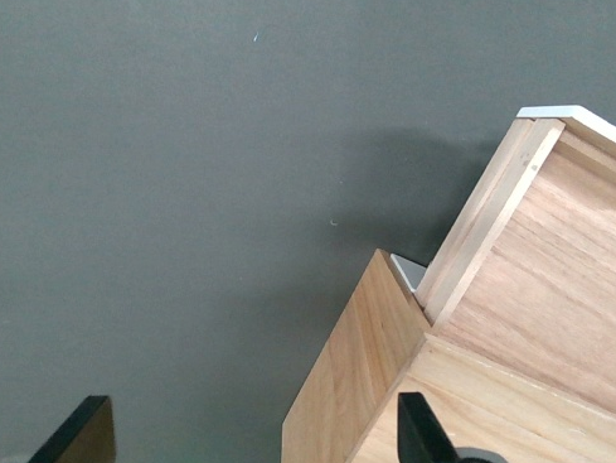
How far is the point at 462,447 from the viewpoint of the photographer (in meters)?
0.367

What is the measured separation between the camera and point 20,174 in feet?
1.686

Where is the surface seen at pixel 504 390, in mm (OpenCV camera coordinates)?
(142, 115, 355)

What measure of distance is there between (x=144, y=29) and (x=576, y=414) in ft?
1.656

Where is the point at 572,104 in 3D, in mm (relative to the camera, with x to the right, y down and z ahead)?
(271, -130, 512)

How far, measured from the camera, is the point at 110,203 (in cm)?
52.6

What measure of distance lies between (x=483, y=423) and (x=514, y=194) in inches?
6.69

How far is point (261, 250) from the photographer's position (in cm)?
54.6

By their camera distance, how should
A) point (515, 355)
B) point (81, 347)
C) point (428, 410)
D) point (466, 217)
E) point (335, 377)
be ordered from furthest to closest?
point (81, 347) → point (335, 377) → point (515, 355) → point (466, 217) → point (428, 410)

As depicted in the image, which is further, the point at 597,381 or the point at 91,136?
the point at 91,136

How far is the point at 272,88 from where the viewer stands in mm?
498

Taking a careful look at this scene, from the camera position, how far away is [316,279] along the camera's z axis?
55.7cm

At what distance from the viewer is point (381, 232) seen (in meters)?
0.544

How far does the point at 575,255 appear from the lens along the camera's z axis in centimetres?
42.8

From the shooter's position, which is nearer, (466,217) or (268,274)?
(466,217)

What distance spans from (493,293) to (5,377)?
1.877ft

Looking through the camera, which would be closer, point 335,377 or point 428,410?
point 428,410

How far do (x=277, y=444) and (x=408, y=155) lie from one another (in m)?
0.393

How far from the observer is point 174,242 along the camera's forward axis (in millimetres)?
541

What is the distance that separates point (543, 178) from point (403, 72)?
0.176 meters

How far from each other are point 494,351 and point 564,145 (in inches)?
7.42

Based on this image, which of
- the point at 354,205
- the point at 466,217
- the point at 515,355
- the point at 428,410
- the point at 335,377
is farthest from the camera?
the point at 354,205

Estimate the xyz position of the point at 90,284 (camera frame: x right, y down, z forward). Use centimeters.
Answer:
(-25.2, 6.1, 55.2)
